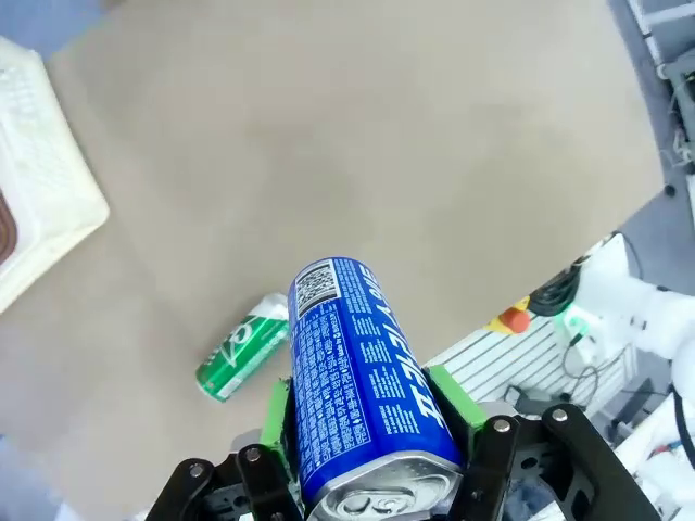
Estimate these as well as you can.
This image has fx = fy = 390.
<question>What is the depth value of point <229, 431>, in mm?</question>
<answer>Roughly 468 mm from the viewpoint.</answer>
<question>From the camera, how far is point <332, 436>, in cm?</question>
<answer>About 10.6 cm.</answer>
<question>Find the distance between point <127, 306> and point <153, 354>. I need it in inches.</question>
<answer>2.5 in</answer>
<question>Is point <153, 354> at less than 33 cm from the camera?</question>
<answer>no</answer>
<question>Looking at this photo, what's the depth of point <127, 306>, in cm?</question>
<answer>Approximately 40.2 cm.</answer>
